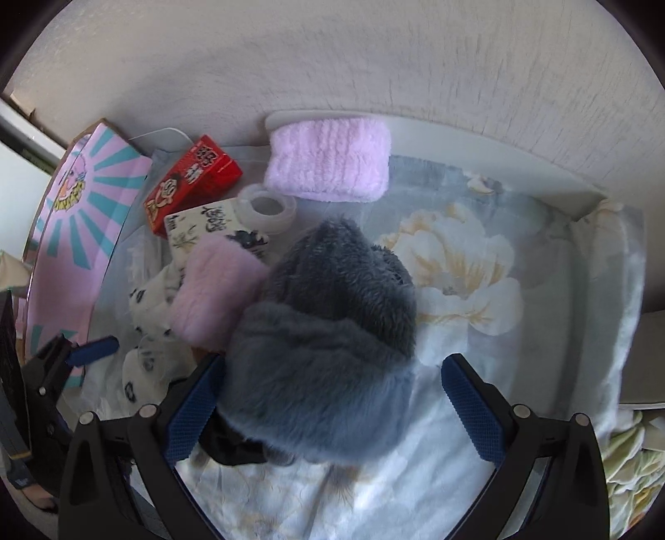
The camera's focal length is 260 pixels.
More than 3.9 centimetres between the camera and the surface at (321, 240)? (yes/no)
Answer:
yes
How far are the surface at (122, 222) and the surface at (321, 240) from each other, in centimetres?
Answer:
25.3 centimetres
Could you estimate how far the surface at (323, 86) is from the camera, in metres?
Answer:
0.118 metres
